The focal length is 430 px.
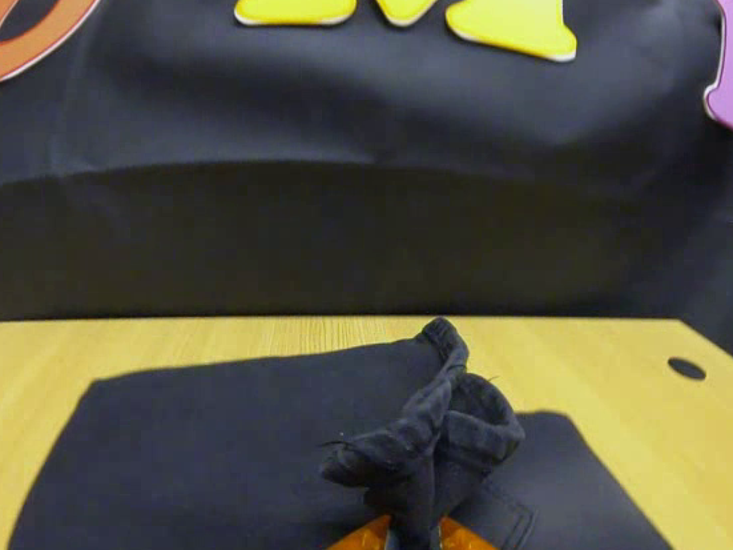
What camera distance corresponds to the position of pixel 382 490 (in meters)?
0.13

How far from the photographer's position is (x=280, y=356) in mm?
341

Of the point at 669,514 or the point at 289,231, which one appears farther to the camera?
the point at 289,231

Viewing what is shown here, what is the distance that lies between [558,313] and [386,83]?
0.39m

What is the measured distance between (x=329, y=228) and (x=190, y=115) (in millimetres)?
193

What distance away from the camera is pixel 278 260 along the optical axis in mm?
430

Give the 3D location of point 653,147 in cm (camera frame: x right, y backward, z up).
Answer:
(35.1, -43.5, 20.8)

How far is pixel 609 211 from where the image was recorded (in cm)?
46.5

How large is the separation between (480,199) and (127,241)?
1.211 feet

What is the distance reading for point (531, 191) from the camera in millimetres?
438

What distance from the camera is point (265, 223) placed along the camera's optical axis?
41.0 cm

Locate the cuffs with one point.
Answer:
[434, 432]

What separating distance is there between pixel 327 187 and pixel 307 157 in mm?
38

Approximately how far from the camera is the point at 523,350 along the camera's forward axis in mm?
404

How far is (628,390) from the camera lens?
1.106ft

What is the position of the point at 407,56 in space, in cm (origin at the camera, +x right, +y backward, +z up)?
(3.0, -36.6, 24.5)

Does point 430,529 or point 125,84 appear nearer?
point 430,529

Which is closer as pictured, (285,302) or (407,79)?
(407,79)
